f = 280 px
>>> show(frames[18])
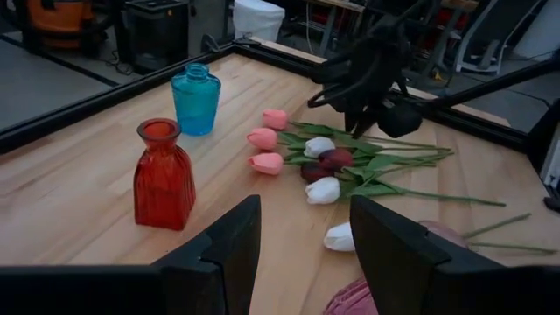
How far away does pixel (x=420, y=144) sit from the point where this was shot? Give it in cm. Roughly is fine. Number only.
55
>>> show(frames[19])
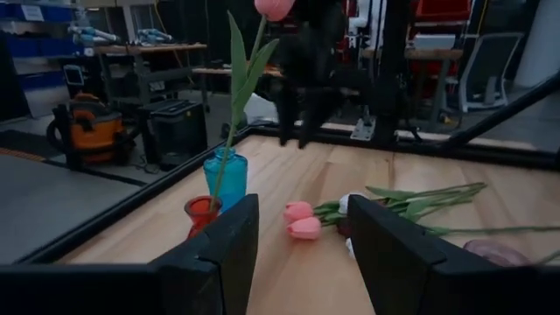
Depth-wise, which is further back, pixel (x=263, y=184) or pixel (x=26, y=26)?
pixel (x=26, y=26)
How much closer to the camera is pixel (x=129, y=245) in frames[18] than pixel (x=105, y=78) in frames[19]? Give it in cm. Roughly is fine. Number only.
311
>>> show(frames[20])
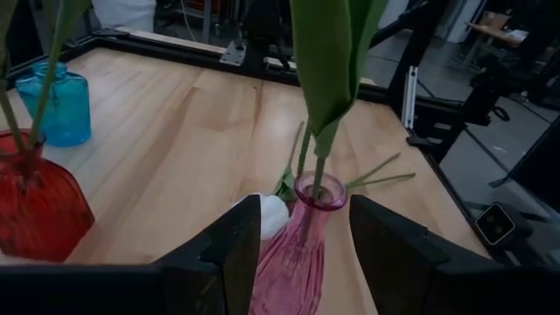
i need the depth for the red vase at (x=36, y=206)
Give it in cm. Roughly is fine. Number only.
23
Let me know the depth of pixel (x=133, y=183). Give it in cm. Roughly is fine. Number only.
35
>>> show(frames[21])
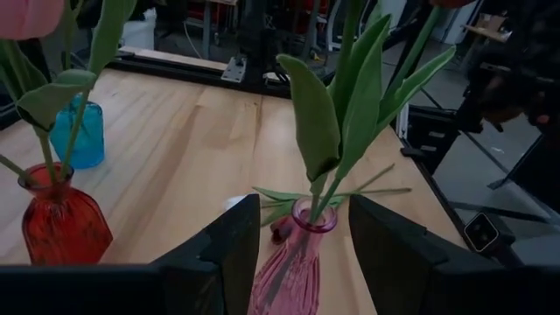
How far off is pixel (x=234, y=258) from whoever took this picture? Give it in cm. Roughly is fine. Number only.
7
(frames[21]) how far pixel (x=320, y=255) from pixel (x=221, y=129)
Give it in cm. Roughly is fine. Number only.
32
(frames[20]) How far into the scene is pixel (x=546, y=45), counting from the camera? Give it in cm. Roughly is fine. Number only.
62
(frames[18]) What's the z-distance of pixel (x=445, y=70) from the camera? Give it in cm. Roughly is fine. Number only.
282
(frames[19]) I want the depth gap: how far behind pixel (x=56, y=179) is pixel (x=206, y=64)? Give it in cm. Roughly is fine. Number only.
106
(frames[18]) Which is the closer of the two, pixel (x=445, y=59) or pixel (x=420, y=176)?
pixel (x=420, y=176)
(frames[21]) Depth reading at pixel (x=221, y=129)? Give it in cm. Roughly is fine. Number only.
56
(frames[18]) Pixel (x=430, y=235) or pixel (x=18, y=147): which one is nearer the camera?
pixel (x=430, y=235)
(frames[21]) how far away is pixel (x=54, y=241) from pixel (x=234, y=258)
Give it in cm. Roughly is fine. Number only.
28
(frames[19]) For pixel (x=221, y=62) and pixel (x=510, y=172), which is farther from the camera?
pixel (x=221, y=62)
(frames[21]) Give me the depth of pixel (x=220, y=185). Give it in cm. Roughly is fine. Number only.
43
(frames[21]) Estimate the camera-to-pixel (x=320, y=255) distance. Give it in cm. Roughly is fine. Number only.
36
